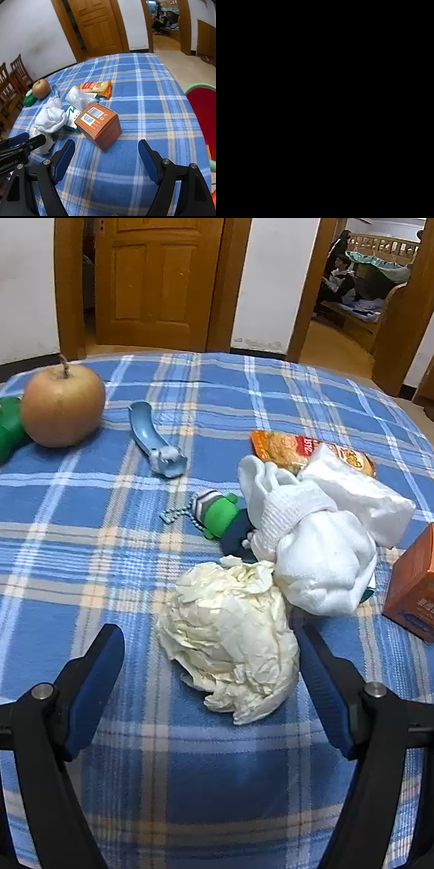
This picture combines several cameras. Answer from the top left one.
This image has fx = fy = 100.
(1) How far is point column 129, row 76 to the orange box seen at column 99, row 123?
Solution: 18.8 centimeters
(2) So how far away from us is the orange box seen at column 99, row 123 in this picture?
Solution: 12.1 centimeters
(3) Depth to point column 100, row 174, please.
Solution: 12.4 centimeters
